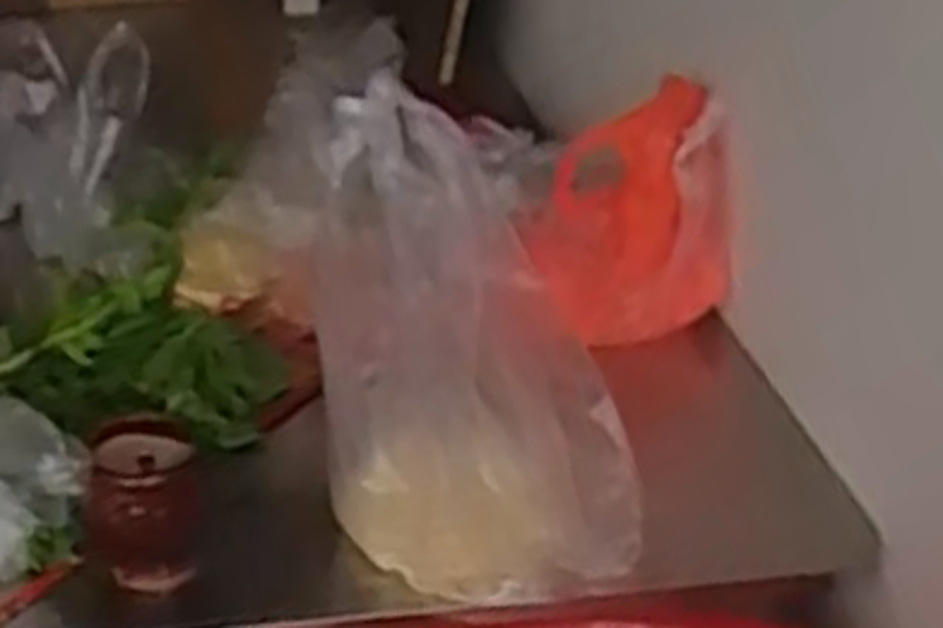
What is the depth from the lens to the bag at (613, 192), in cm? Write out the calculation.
Edges: (666, 75), (666, 334)
True span across the line of sight ≈ 23.2 cm
Apparent span = 334 - 75 = 259 px
Focal length ≈ 1540 px
Distance from the camera = focal length × true span / apparent span = 1540 × 23.2 / 259 = 137.9 cm
